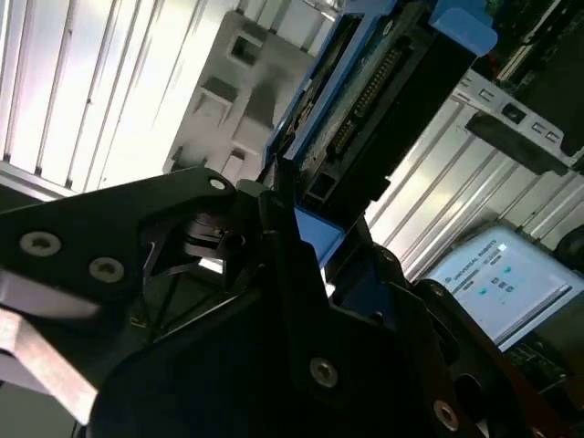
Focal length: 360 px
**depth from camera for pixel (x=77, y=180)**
0.489 metres.

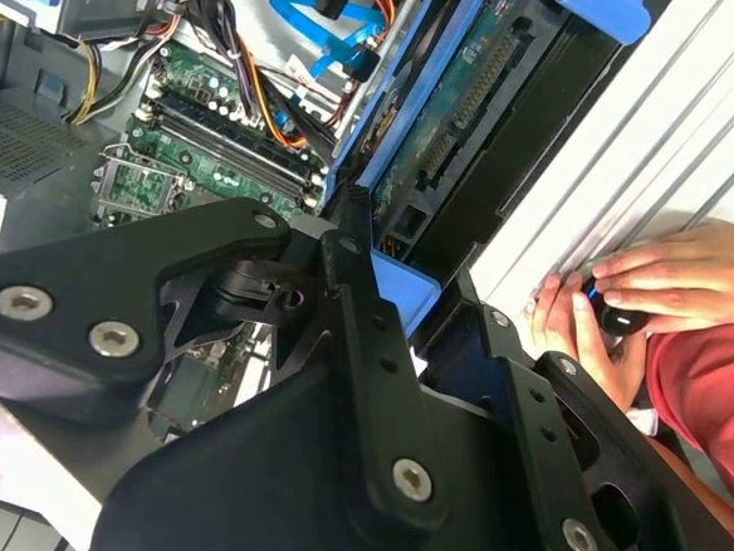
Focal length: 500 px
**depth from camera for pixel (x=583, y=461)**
0.105 metres.

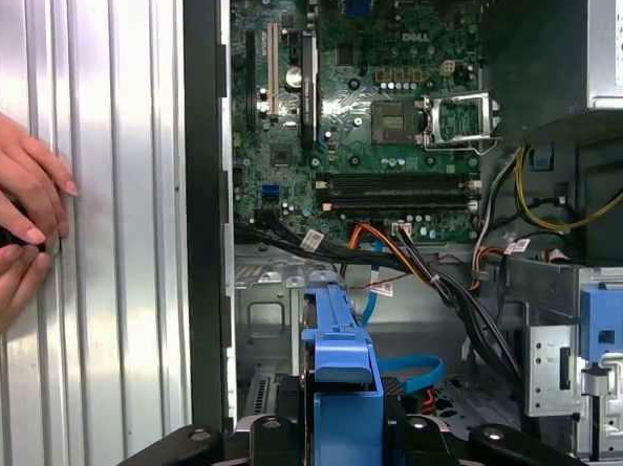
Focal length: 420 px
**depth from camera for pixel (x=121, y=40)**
0.414 metres.

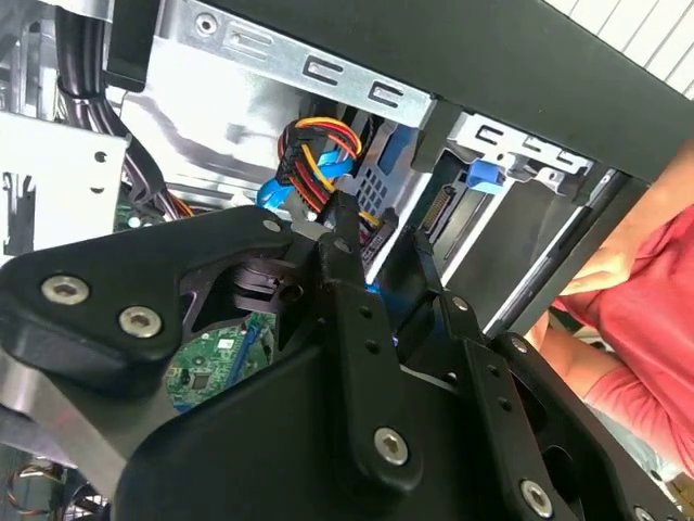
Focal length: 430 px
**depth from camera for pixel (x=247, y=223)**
0.106 metres.

